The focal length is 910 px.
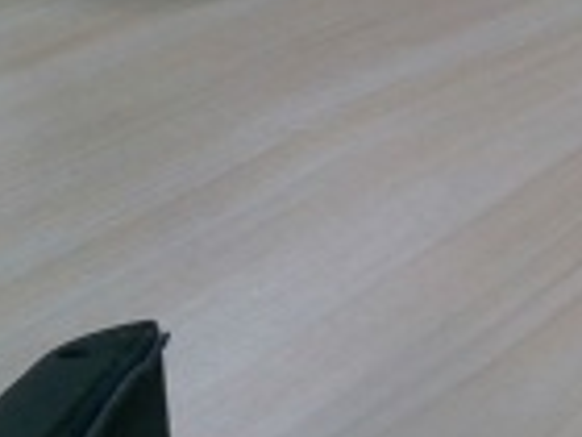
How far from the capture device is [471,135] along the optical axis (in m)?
0.210

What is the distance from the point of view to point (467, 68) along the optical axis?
22.3cm

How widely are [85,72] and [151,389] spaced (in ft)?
0.397

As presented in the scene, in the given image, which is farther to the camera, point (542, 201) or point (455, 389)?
point (542, 201)

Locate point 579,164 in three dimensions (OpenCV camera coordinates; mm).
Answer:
(69, -13, 210)

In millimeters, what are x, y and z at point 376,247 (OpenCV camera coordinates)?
(18, 6, 185)

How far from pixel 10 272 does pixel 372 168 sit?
7.6 cm

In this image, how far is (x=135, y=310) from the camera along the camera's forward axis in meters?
0.168

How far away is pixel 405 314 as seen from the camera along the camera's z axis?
176 mm

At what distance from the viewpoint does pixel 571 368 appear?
0.174m

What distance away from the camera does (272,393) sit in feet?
0.531

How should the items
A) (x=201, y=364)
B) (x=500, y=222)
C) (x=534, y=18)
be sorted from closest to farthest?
1. (x=201, y=364)
2. (x=500, y=222)
3. (x=534, y=18)

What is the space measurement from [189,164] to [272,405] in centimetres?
5.6

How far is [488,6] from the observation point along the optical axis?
23.9cm

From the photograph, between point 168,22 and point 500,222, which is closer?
point 500,222

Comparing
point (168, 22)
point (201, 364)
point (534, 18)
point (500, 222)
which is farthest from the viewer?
point (534, 18)

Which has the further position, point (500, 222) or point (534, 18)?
point (534, 18)

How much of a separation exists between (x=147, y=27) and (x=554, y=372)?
0.385 feet

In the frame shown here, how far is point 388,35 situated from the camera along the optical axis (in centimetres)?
22.5

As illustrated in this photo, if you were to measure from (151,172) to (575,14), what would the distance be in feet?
0.419

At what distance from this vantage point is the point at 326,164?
19.7cm

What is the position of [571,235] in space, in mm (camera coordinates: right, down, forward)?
(63, 4, 196)

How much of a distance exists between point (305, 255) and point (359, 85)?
51mm
